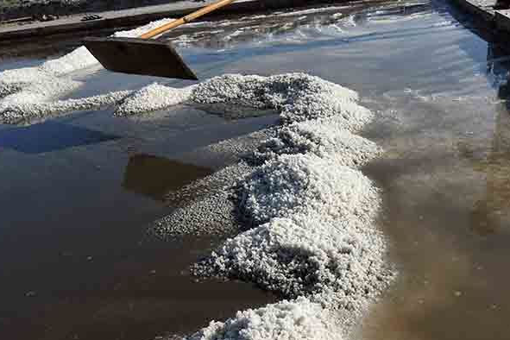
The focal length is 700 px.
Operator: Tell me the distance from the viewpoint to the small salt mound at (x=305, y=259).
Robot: Close to 2.11 metres.
